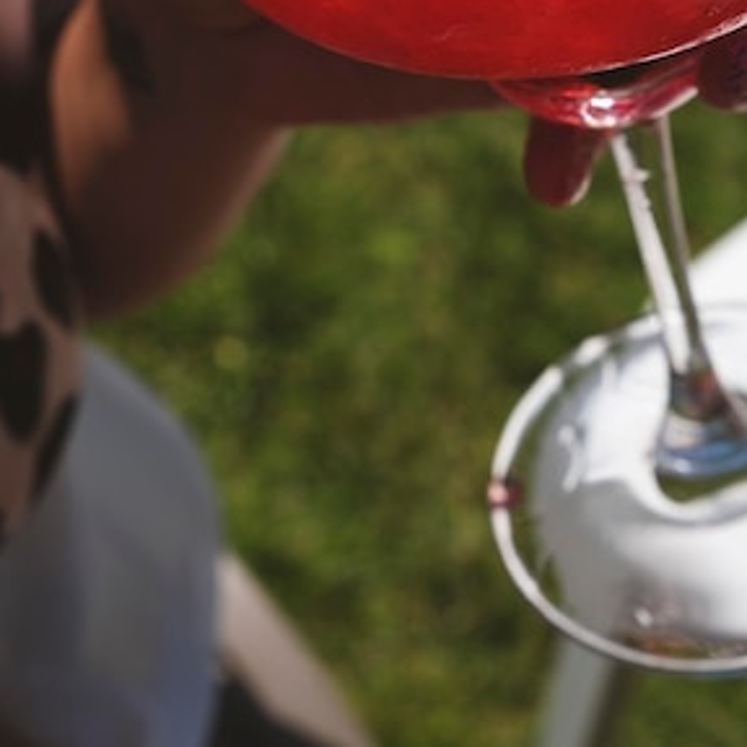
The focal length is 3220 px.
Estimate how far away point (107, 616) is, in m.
0.66
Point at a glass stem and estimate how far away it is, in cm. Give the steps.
Location: (693, 377)
Opposite edges: (636, 125), (717, 475)
Apparent span = √((717 - 636)² + (475 - 125)²) = 359 px
Physical span ≈ 6.3 cm
Depth = focal length · physical span / apparent span = 3220 · 6.3 / 359 = 56.5 cm
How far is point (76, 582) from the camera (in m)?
0.66
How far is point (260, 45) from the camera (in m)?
0.57
